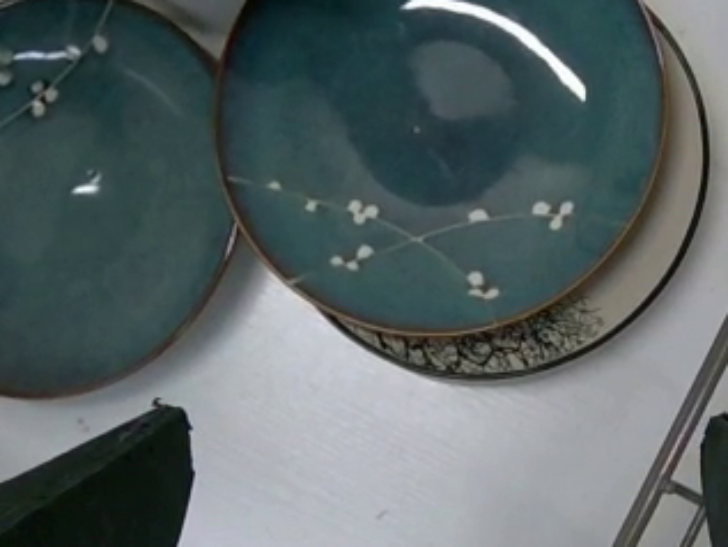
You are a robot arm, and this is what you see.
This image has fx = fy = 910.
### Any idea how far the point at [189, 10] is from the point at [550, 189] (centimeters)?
Roughly 22.2 centimeters.

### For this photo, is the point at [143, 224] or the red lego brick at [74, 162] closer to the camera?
I can't spot any red lego brick.

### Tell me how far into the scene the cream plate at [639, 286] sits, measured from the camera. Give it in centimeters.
Roughly 40.2 centimeters.

